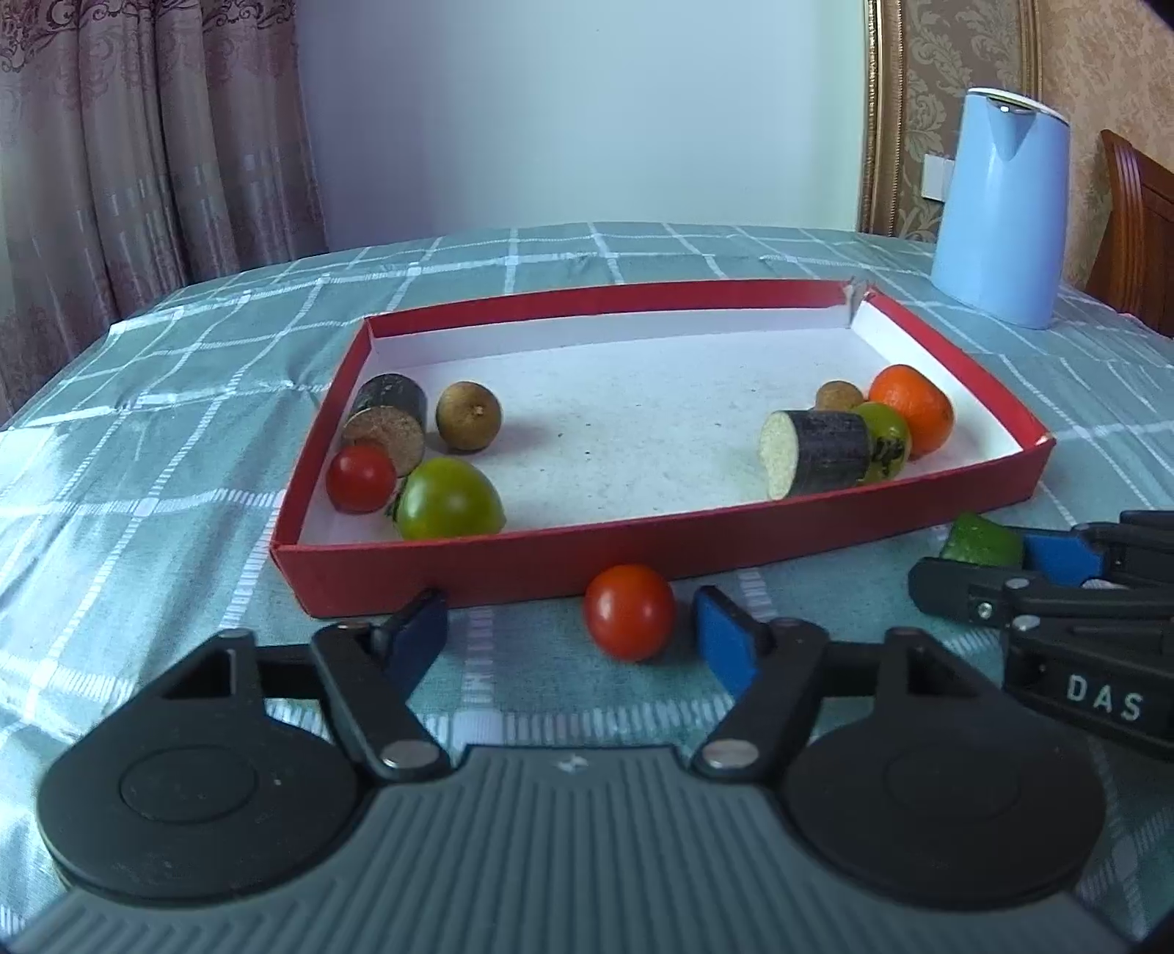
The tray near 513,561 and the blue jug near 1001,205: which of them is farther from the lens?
The blue jug.
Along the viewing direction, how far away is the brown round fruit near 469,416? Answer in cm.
About 22 cm.
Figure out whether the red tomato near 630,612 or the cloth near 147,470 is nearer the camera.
The red tomato.
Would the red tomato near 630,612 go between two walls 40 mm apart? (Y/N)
Y.
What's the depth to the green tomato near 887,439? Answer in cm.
About 19 cm.
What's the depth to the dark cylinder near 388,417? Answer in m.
About 0.21 m.
